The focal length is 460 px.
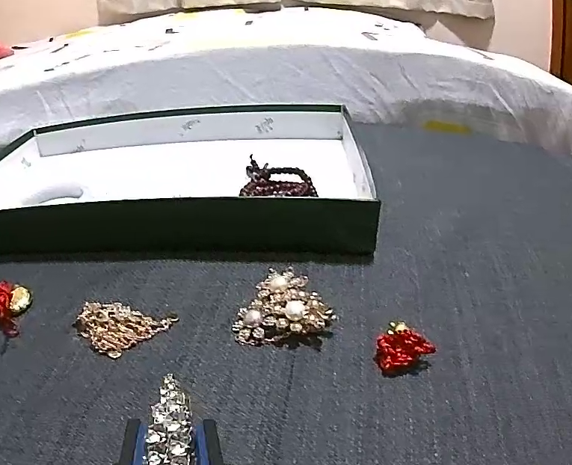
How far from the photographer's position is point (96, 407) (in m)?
0.170

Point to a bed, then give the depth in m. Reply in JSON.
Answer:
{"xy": [172, 56], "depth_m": 0.597}

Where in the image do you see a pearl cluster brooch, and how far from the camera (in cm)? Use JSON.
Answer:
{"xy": [285, 309], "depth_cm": 20.7}

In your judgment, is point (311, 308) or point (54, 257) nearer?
point (311, 308)

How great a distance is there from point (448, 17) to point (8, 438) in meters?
2.133

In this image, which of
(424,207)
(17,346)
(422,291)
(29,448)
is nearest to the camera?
(29,448)

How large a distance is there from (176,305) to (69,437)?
91 millimetres

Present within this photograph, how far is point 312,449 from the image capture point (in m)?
0.157

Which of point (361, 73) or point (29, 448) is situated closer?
point (29, 448)

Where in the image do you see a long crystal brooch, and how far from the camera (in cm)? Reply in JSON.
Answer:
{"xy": [169, 451], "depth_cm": 10.8}

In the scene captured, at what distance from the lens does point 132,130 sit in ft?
1.461

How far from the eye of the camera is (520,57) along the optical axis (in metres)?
1.862

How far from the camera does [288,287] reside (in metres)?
0.221

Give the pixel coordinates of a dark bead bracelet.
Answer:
[277, 182]

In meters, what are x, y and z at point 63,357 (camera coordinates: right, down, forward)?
(-0.104, 0.058, 0.194)

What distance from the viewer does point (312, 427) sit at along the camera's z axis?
0.544ft

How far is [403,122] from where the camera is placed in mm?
597

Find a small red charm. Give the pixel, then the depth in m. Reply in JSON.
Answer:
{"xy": [403, 350], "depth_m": 0.191}

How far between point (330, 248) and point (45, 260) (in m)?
0.180

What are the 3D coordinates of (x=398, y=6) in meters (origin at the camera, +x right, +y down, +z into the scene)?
(0.509, -0.941, 1.720)

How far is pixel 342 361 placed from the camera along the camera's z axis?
198mm

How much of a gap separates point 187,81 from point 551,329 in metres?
0.533
